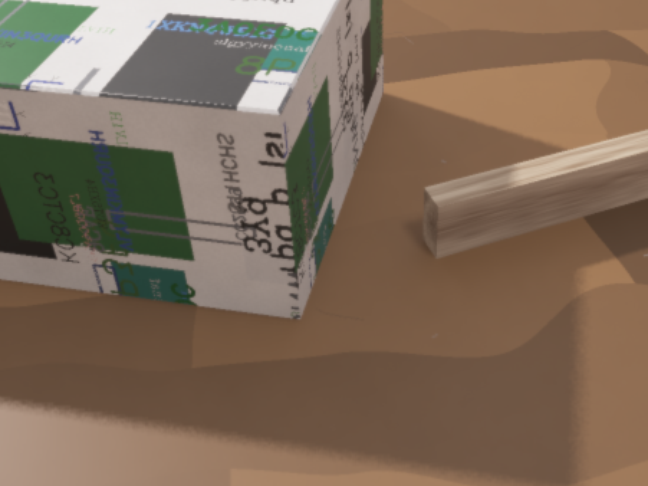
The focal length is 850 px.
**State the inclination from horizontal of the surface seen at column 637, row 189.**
Around 90 deg.

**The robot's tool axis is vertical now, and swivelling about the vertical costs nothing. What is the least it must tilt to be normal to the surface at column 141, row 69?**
Around 0 deg.

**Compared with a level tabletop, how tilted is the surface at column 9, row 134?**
Around 90 deg.

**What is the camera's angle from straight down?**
Around 49 deg.

